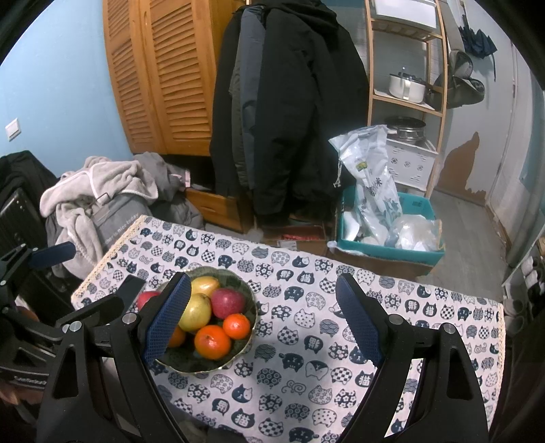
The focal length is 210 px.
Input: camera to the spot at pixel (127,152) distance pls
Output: 1063 millimeters
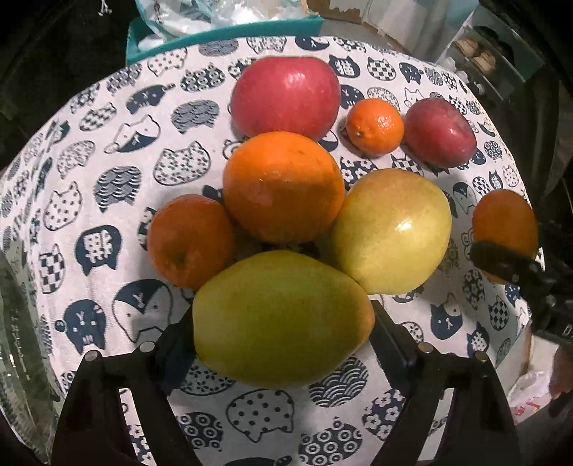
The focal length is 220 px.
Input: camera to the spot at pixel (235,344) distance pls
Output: 70 millimeters
